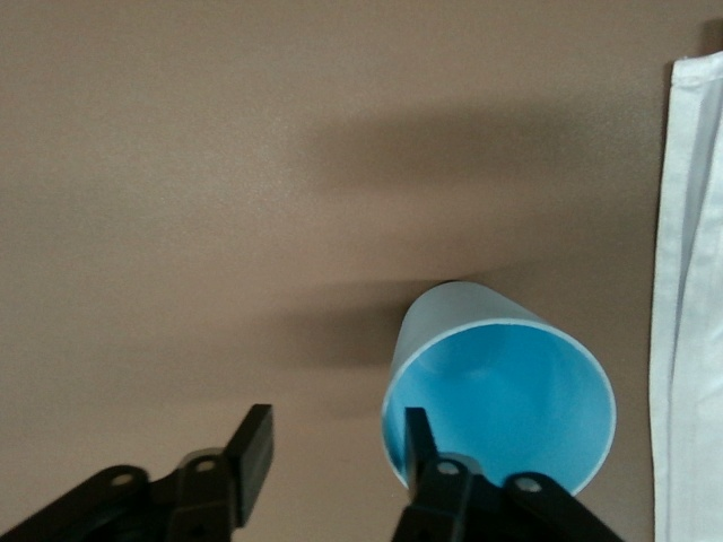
* **the surface at 43,433 / the blue cup at 502,390 distance (m):** 0.256
